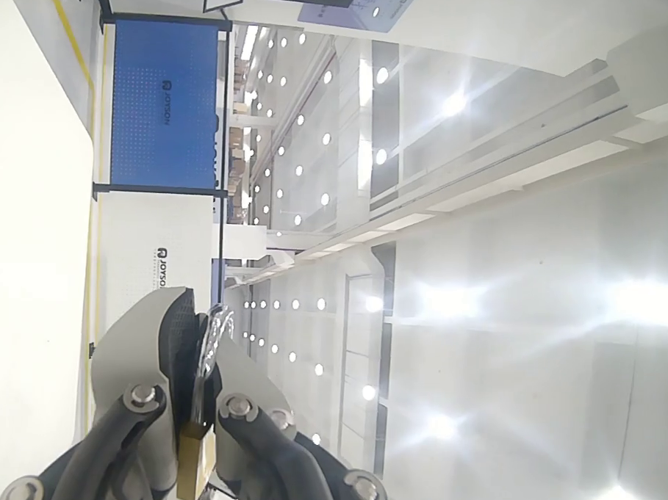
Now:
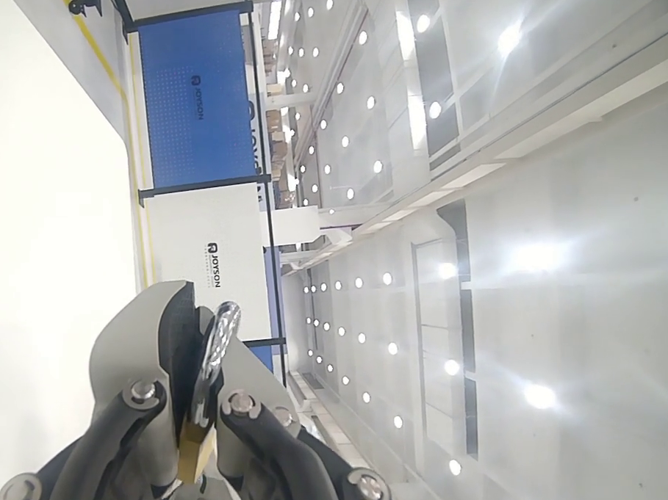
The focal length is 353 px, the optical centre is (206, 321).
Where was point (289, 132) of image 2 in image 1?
[249, 152]
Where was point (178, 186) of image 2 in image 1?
[135, 186]
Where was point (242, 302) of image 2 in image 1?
hidden
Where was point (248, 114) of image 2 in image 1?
[213, 127]
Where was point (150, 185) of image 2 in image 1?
[106, 180]
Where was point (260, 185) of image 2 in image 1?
[216, 198]
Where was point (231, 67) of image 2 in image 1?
[203, 79]
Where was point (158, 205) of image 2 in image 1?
[112, 201]
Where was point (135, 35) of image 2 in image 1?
[112, 27]
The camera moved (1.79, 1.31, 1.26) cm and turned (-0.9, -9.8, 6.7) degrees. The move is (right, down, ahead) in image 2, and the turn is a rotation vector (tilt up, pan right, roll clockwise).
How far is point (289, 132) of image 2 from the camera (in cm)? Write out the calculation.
Same point in image 1: (249, 152)
Lens distortion: small
With the camera's turn undone = (249, 152) rotated by (0.9, 9.8, -6.7) degrees = (291, 132)
Parallax in x = 291 - 289 = 2 px, too small to triangulate
Depth ≈ 784.1 cm
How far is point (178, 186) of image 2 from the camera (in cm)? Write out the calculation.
Same point in image 1: (135, 186)
Lens distortion: small
With the camera's turn undone = (135, 186) rotated by (0.9, 9.8, -6.7) degrees = (181, 188)
Parallax in x = 181 - 178 = 3 px, too small to triangulate
Depth ≈ 311.3 cm
